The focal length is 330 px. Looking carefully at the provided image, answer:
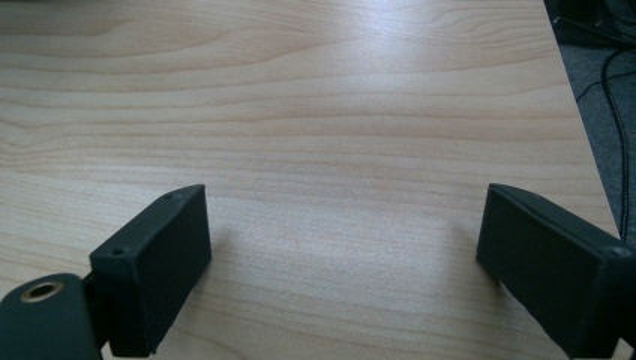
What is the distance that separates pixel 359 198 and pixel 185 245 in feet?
0.197

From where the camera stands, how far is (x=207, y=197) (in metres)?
0.114

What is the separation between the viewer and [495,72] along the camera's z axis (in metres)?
0.141

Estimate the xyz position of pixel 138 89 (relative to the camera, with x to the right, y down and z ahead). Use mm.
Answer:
(-75, -38, 137)

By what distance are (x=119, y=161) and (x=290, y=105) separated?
68mm

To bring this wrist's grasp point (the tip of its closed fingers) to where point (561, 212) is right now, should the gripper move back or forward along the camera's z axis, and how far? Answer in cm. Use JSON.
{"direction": "back", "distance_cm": 4.2}

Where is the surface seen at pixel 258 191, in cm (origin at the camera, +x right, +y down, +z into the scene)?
(-2.1, 0.4, 11.5)

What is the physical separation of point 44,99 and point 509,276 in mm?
179

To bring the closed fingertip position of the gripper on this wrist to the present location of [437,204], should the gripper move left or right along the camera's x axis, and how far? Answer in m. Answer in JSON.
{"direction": "right", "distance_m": 0.033}

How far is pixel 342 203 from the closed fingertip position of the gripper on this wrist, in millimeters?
2

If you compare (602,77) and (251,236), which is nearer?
(251,236)

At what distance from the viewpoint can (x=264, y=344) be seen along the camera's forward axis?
93 millimetres

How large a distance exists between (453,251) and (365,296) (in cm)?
3.3

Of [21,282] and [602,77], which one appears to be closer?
[21,282]

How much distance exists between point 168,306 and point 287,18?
0.139 m

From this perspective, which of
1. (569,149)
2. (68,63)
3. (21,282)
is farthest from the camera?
(68,63)

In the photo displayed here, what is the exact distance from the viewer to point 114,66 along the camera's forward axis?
0.143 metres

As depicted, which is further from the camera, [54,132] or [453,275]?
[54,132]

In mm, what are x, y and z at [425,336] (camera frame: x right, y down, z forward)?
(31, 45, 93)

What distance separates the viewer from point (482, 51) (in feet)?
0.482

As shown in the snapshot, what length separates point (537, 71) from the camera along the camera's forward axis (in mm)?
141

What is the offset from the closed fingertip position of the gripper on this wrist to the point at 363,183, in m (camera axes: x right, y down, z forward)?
(0.008, -0.005, 0.004)

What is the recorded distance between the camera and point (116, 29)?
15.5 centimetres

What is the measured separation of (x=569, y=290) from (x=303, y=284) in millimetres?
66

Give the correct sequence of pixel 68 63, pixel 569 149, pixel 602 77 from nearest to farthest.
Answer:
pixel 569 149 → pixel 68 63 → pixel 602 77

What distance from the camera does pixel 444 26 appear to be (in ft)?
0.510

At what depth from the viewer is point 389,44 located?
0.150 meters
